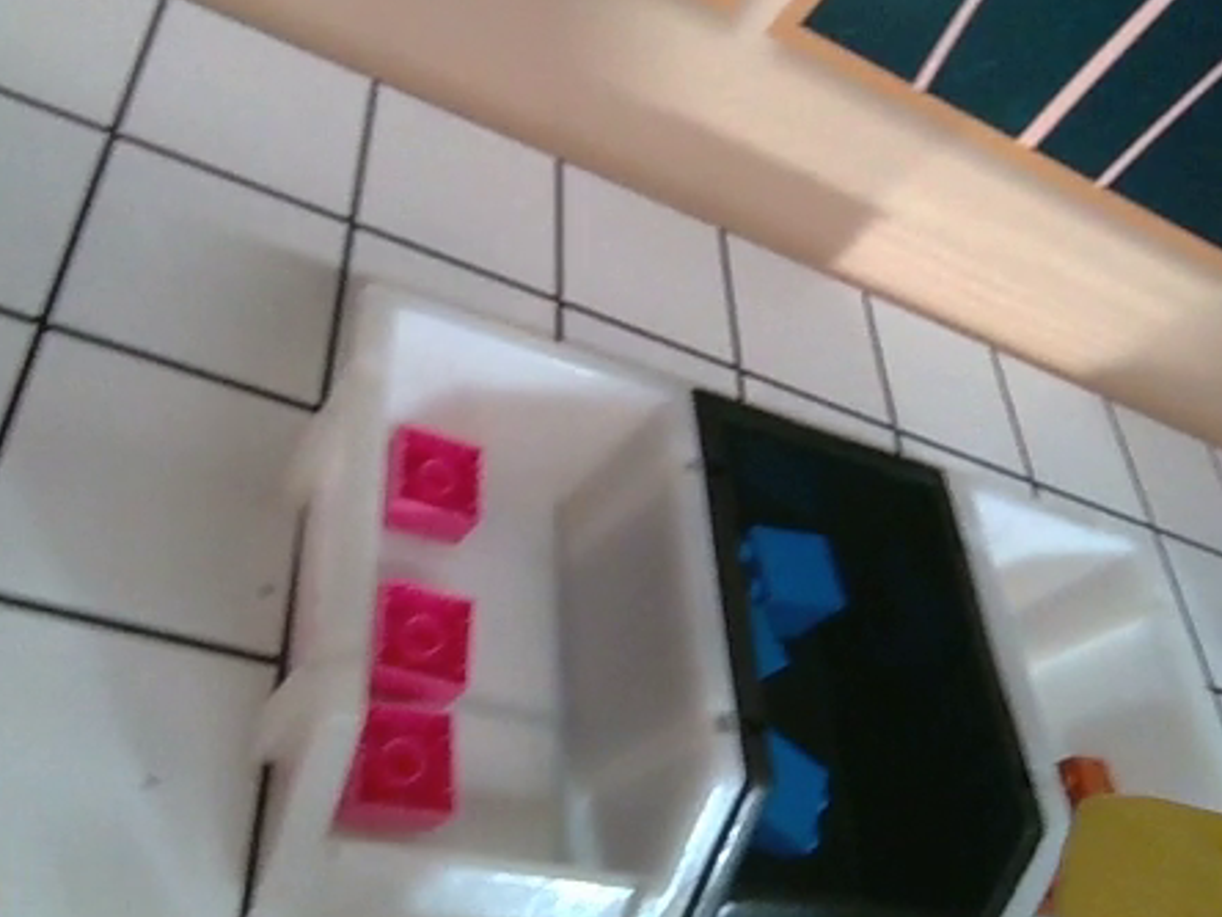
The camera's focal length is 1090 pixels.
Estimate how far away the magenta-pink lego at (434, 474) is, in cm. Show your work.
True span ≈ 3.7 cm
Edges: (431, 537), (437, 433)
Span in pixels = √((437 − 431)² + (537 − 433)²) = 104 px
Depth = focal length × true span ÷ span in pixels = 1090 × 3.7 ÷ 104 = 38.8 cm
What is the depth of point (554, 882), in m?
0.30
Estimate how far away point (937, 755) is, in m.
0.39
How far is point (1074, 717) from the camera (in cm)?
47.1
